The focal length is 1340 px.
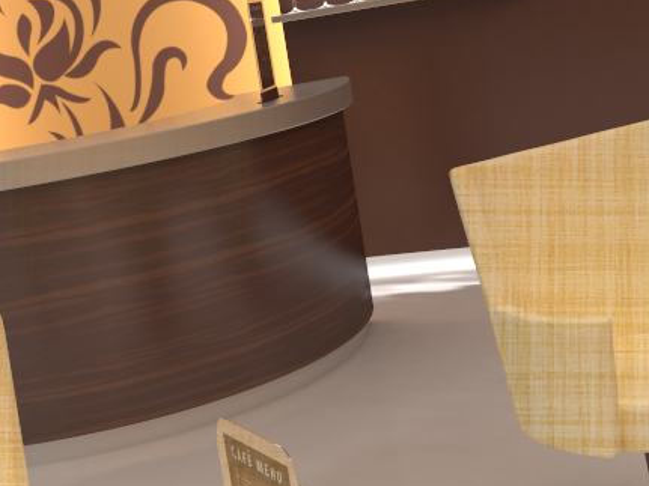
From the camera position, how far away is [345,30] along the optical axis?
6781 millimetres

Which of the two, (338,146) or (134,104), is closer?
(338,146)

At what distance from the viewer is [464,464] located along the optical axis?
13.8 ft

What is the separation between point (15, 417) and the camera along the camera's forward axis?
2355 millimetres

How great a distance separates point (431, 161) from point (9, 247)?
2.82m

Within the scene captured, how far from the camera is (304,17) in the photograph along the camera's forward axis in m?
6.55

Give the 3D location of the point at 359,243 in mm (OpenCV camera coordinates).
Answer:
(143, -2, 5736)

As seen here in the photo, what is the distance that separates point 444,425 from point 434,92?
8.43ft

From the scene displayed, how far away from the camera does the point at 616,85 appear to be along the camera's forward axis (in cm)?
648

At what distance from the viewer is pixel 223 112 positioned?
5.05 meters

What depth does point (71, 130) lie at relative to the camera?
7726 mm

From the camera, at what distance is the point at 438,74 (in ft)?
22.1

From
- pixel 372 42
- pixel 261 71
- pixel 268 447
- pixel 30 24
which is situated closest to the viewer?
pixel 268 447

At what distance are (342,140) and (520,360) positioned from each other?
2.55 metres

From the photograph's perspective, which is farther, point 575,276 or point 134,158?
point 134,158

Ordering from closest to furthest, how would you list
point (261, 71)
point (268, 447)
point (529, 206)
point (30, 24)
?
1. point (268, 447)
2. point (529, 206)
3. point (261, 71)
4. point (30, 24)

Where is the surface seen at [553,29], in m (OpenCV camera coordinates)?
(1.09, -1.03, 6.52)

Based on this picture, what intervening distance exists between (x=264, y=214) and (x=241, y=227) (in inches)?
4.9

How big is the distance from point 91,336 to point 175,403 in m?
0.40

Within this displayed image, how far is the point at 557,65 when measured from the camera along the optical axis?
6550mm

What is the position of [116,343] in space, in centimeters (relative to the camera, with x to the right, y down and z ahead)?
(-73, 36, 470)

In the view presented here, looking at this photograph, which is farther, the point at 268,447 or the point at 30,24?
the point at 30,24

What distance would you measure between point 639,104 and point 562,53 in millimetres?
428
